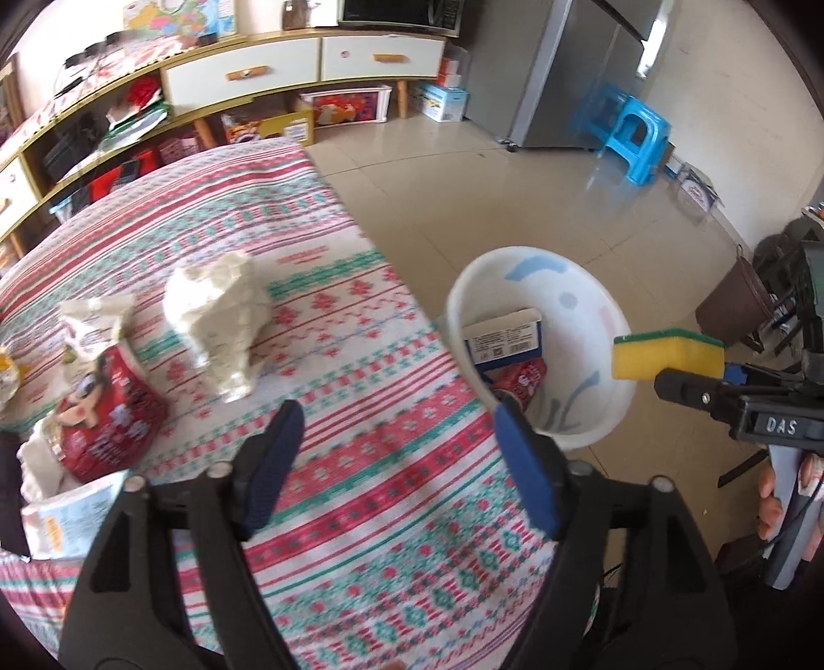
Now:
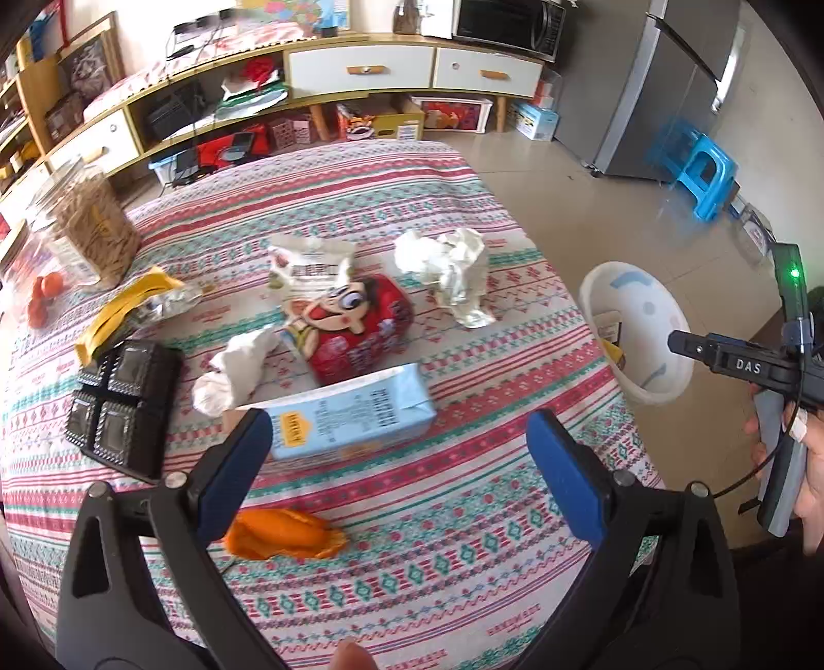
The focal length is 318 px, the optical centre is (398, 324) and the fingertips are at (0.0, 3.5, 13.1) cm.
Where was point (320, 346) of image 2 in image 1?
[65, 443]
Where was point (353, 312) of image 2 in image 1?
[87, 401]
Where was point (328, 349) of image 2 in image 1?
[71, 447]
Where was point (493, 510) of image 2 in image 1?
[292, 633]
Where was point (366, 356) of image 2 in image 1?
[113, 450]
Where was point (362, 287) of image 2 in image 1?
[97, 366]
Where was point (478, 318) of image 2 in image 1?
[232, 387]
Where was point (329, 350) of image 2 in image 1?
[72, 448]
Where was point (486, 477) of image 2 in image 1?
[277, 595]
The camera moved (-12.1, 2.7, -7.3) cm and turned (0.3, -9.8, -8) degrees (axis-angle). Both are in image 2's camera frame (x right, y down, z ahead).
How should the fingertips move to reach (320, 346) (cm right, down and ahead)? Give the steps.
Same point in image 1: (65, 443)
Lens distortion: too large to triangulate
Depth by eye ≈ 18.7 cm
Right of the camera = (x - centre x) · depth / focal length = (320 - 398) · 18.7 / 318 = -4.6 cm
Down from the camera = (y - centre y) · depth / focal length = (346 - 324) · 18.7 / 318 = 1.3 cm
From the fingertips = (right, down, depth) - fingertips = (-4.6, 1.3, 18.7) - (0.0, 3.5, 13.1) = (-4.6, -2.2, 5.6) cm
Between the fingers? no
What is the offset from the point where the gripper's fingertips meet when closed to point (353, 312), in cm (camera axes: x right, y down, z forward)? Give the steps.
Same point in image 1: (87, 401)
Lens distortion: too large to triangulate
Depth by eye ≈ 20.1 cm
Right of the camera = (x - centre x) · depth / focal length = (353 - 398) · 20.1 / 318 = -2.8 cm
Down from the camera = (y - centre y) · depth / focal length = (312 - 324) · 20.1 / 318 = -0.8 cm
From the fingertips = (right, down, depth) - fingertips = (-2.8, -0.8, 20.1) - (0.0, 3.5, 13.1) = (-2.8, -4.3, 7.0) cm
Between the fingers? no
